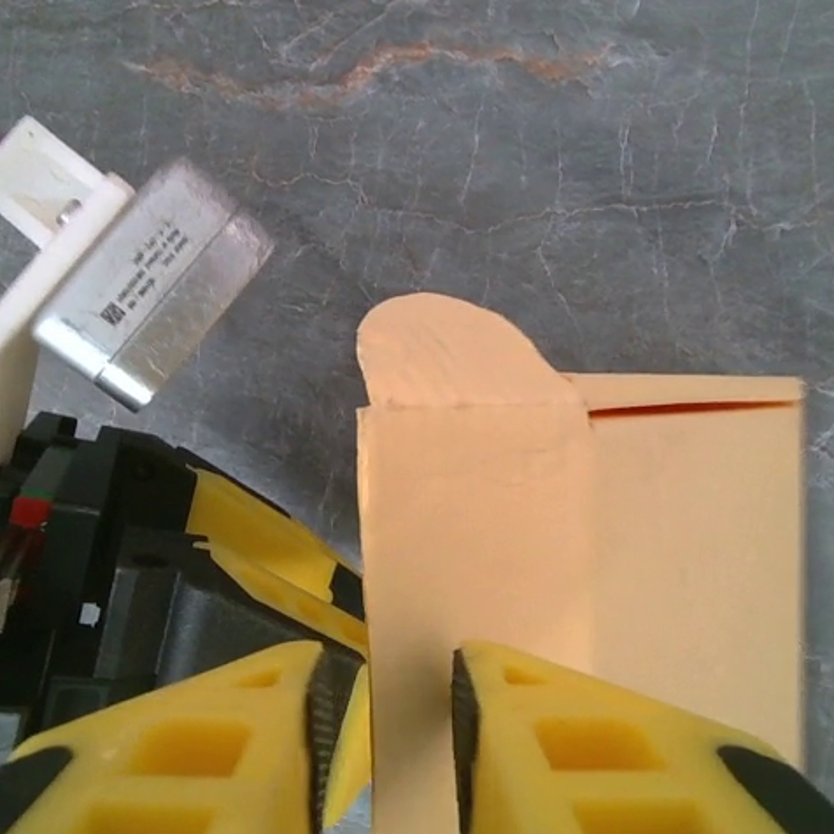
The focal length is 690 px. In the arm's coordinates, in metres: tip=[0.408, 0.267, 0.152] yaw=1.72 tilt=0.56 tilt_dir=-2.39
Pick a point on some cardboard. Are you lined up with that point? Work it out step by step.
Cardboard: at (505, 494)
Where the gripper would land: (425, 636)
Error right in the picture ≈ 0.011 m
Error up in the picture ≈ 0.022 m
Picture right, in the arm's axes = (cos(yaw), sin(yaw)) = (cos(1.72), sin(1.72)) = (-0.149, 0.989)
Picture up, in the arm's axes = (-sin(yaw), cos(yaw)) = (-0.989, -0.149)
Move = error right × picture right + error up × picture up = 0.011 × (-0.149, 0.989) + 0.022 × (-0.989, -0.149) = (-0.023, 0.008) m
Goal = tip + move = (0.408, 0.267) + (-0.023, 0.008) = (0.385, 0.275) m
Length of the move = √((-0.023)² + 0.008²) = 0.024 m
Lined up (within 0.02 m)? 0.024 ≥ 0.02, so no
